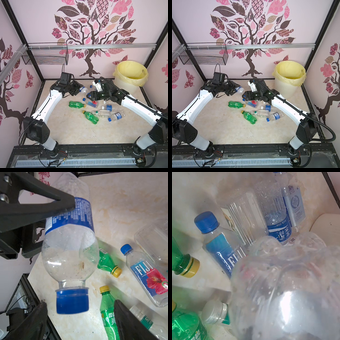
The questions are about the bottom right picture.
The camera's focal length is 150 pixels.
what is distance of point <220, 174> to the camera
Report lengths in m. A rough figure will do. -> 0.30 m.
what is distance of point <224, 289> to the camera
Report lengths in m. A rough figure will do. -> 0.37 m.
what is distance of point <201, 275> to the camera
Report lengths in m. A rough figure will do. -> 0.33 m.
